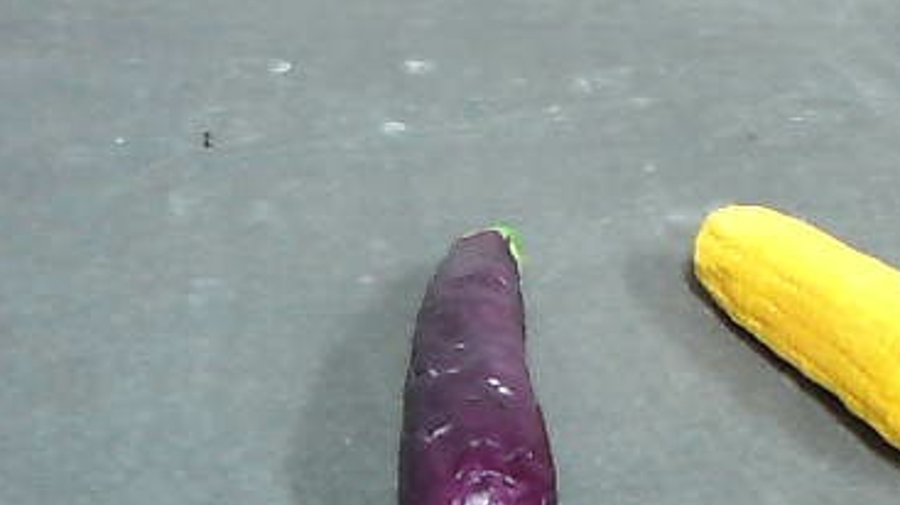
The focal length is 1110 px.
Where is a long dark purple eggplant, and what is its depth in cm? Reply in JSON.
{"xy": [479, 486], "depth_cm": 24.7}
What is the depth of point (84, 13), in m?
0.57
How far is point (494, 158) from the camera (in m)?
0.47
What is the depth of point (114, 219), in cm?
40.1
